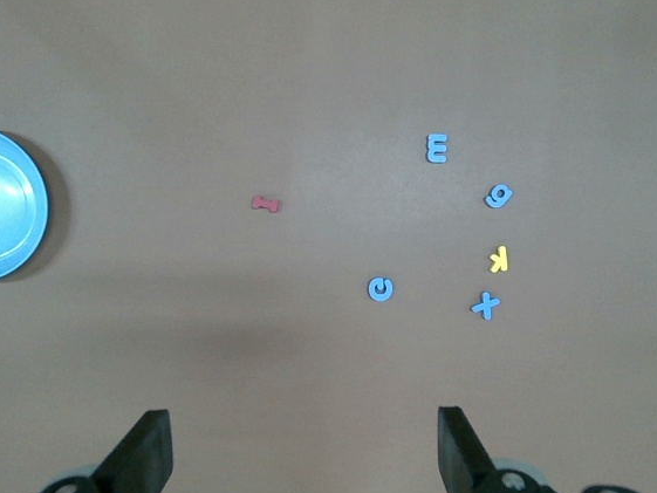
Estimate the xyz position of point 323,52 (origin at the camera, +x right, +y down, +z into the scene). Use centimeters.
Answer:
(-0.6, -25.2, 58.6)

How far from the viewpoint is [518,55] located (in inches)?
23.12

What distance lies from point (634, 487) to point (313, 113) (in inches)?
27.14

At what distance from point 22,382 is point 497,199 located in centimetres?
68.7

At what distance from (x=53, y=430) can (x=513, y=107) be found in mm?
762

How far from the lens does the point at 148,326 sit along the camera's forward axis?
612 mm

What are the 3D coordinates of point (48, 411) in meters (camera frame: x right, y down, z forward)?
(-0.384, 0.226, 0.620)

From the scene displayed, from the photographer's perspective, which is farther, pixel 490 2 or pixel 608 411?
pixel 608 411

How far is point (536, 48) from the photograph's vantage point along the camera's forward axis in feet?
1.925

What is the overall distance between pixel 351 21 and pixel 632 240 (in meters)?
0.477

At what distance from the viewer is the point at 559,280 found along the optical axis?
1.997 feet

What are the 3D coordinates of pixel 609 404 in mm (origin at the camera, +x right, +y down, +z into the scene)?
(393, 221, 621)

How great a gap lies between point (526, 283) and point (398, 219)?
0.196 metres

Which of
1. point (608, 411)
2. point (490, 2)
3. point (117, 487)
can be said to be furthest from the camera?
point (608, 411)

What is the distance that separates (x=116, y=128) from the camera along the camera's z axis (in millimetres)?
593

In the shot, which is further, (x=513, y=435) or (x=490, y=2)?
(x=513, y=435)

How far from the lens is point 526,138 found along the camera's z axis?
1.954 ft

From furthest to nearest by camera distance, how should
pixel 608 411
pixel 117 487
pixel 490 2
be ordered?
pixel 608 411 → pixel 490 2 → pixel 117 487

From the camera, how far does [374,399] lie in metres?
0.620

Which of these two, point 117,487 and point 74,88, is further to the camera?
point 74,88

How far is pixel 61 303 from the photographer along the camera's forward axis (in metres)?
0.609

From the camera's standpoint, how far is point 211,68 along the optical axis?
0.588 meters

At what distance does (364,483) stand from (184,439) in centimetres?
25.8
